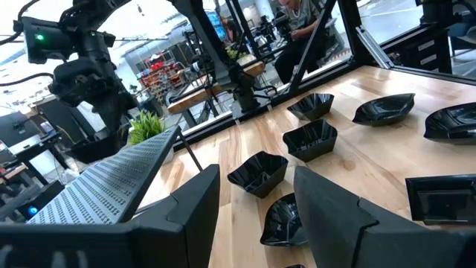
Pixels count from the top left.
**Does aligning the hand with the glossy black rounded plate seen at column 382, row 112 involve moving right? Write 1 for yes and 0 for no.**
1

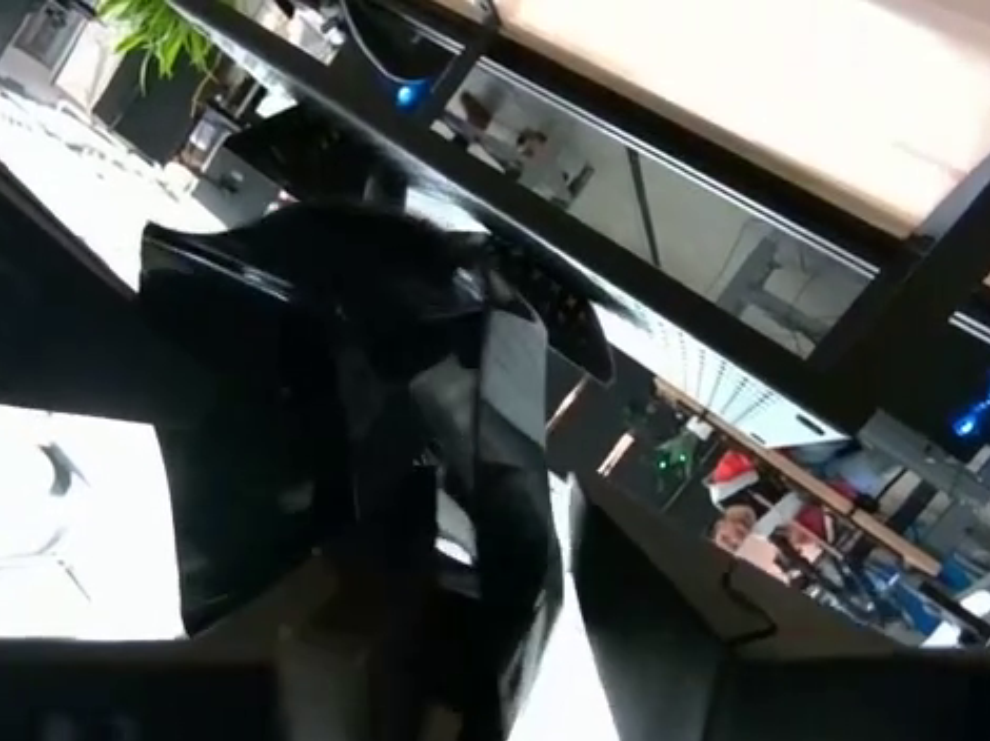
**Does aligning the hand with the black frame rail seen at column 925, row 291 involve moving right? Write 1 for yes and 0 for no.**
1

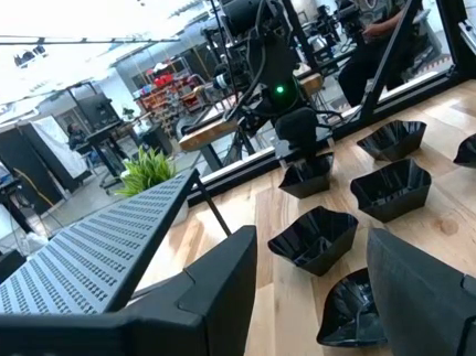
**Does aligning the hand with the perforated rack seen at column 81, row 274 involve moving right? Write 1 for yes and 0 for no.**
0

